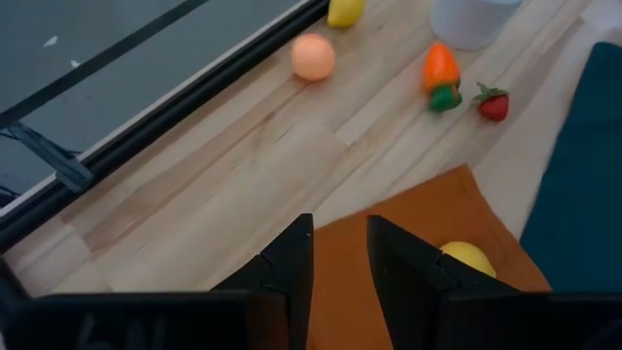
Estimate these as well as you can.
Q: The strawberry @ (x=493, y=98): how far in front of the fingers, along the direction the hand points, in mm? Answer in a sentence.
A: The gripper's remaining advance to be level with the strawberry @ (x=493, y=98) is 283 millimetres.
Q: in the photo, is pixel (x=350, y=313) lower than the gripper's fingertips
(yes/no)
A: Yes.
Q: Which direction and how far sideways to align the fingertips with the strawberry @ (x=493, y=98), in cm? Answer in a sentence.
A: Relative to the jaws, the side-to-side position of the strawberry @ (x=493, y=98) is 20 centimetres to the right.
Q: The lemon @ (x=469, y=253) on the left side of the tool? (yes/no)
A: no
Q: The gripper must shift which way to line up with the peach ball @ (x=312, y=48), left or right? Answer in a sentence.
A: From the hand's current position, the peach ball @ (x=312, y=48) is to the left.
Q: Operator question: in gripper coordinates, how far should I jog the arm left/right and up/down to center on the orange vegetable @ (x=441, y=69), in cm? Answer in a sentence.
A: The sideways and vertical offset from the gripper's axis to the orange vegetable @ (x=441, y=69) is 14 centimetres to the right and 5 centimetres up.
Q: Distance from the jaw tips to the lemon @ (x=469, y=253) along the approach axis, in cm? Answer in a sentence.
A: The forward distance from the fingertips along the gripper's axis to the lemon @ (x=469, y=253) is 15 centimetres.
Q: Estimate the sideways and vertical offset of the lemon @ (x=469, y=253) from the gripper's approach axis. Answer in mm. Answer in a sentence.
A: The in-plane displacement from the gripper axis to the lemon @ (x=469, y=253) amounts to 135 millimetres to the right and 110 millimetres down.
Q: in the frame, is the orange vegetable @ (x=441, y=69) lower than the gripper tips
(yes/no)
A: No.
